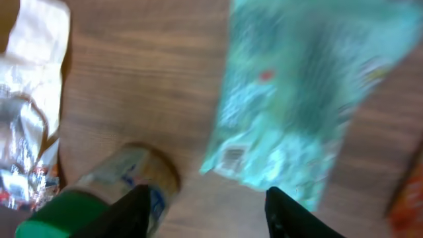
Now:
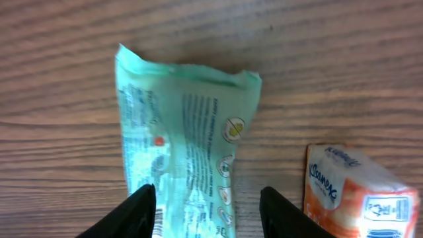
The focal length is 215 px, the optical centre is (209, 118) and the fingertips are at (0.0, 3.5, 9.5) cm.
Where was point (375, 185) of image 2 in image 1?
out of view
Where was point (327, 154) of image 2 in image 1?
out of view
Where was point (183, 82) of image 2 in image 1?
[322, 10]
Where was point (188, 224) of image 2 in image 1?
[269, 169]
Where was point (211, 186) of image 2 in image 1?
[312, 135]
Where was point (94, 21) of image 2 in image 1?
out of view
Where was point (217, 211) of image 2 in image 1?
[306, 164]
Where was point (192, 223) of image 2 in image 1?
[273, 170]
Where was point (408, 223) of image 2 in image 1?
out of view
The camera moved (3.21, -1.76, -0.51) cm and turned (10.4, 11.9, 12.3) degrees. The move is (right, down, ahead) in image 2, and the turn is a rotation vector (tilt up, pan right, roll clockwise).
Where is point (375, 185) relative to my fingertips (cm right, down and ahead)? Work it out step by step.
Same point in image 1: out of view, so can't triangulate
Depth by eye ≈ 9.1 cm
Right of the camera = (x - centre x) * depth / focal length = (375 - 209) * 9.1 / 215 = 7.0 cm
Down from the camera = (y - centre y) * depth / focal length = (185 - 118) * 9.1 / 215 = 2.8 cm
Offset = (right, down, depth) - fingertips = (7.0, 2.8, 9.1) - (0.0, 3.5, 9.5) = (7.0, -0.7, -0.4) cm
Between the fingers? no
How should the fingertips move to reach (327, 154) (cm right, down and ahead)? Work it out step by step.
Same point in image 1: out of view, so can't triangulate
Depth by eye ≈ 12.1 cm
Right of the camera = (x - centre x) * depth / focal length = (327 - 209) * 12.1 / 215 = 6.6 cm
Down from the camera = (y - centre y) * depth / focal length = (154 - 118) * 12.1 / 215 = 2.0 cm
Offset = (right, down, depth) - fingertips = (6.6, 2.0, 12.1) - (0.0, 3.5, 9.5) = (6.6, -1.5, 2.6) cm
Between the fingers? no
